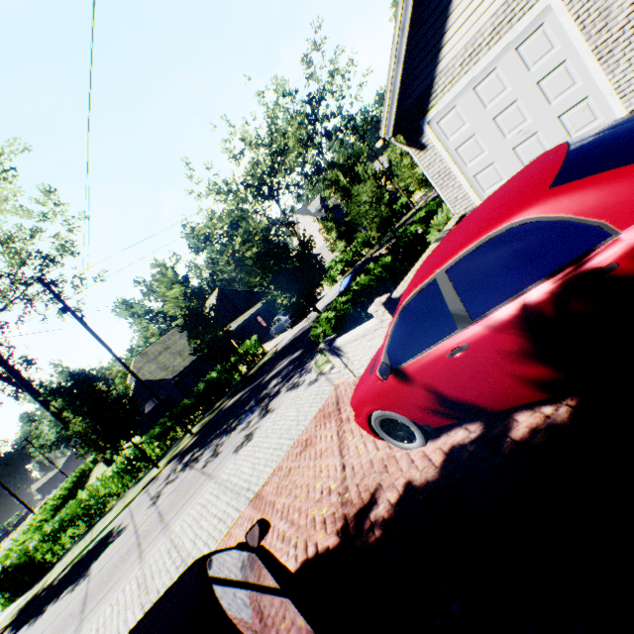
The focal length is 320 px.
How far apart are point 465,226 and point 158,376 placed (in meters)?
33.8

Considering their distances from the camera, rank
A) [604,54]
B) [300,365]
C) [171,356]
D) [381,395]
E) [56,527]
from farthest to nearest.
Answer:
1. [171,356]
2. [56,527]
3. [300,365]
4. [604,54]
5. [381,395]

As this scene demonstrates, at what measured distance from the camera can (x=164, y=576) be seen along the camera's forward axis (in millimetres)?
7410

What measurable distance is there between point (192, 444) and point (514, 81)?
19728 millimetres

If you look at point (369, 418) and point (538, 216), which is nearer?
point (538, 216)

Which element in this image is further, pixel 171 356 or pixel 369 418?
pixel 171 356

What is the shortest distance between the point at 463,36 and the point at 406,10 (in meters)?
1.48

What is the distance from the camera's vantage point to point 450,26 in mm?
7609

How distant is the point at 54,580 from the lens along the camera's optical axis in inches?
550

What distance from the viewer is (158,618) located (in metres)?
1.61

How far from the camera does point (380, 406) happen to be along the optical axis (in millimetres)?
3791

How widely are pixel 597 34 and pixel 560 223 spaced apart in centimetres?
799

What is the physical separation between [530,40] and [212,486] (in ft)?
47.0

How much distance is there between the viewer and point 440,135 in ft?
29.9

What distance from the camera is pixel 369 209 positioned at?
59.3ft

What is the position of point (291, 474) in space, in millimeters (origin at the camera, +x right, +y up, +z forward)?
(-548, -3403, 6871)

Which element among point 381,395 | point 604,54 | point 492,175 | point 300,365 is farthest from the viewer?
point 300,365

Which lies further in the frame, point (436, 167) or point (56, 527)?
point (56, 527)

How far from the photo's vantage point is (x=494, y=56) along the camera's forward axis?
7.52m

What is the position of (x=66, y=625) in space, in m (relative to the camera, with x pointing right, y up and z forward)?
(-7.14, -8.81, 9.05)

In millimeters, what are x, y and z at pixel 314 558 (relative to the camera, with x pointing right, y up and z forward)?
(-30, -2955, 3883)

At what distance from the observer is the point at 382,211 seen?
17.9m

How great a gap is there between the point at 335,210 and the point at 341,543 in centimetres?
5875
